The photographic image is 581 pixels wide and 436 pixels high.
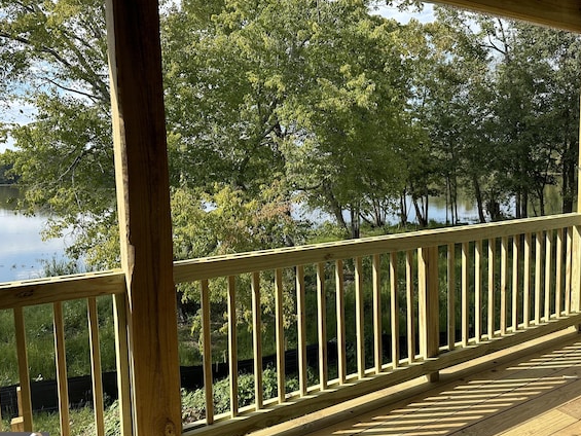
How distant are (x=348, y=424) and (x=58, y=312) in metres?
1.43

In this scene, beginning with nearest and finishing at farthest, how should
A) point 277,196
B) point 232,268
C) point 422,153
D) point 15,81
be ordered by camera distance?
point 232,268, point 15,81, point 277,196, point 422,153

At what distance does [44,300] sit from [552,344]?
3124mm

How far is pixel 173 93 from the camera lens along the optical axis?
23.9ft

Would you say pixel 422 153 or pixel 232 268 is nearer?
pixel 232 268

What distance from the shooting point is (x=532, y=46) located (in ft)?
30.5

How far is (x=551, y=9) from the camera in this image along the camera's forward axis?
292cm

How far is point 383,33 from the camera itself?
8.22 meters

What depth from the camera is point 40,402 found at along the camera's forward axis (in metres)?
5.42

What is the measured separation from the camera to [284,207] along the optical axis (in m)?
7.20

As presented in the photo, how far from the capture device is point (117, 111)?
1.61 m

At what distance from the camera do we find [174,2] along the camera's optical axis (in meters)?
7.38

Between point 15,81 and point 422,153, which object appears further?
point 422,153

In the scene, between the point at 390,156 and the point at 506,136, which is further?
the point at 506,136

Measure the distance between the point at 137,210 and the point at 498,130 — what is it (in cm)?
953

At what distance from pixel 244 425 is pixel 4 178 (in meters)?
5.95

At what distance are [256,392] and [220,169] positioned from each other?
5.71 meters

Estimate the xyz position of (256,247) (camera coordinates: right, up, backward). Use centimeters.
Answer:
(-48, -41, -664)

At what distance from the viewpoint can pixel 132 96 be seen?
1.60 m

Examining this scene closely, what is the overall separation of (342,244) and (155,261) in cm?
95

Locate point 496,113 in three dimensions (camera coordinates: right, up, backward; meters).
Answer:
(4.33, 2.20, -9.65)

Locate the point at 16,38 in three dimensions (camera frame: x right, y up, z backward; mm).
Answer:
(-3590, 2359, -6191)

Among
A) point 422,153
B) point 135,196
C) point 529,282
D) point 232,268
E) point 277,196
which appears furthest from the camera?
point 422,153
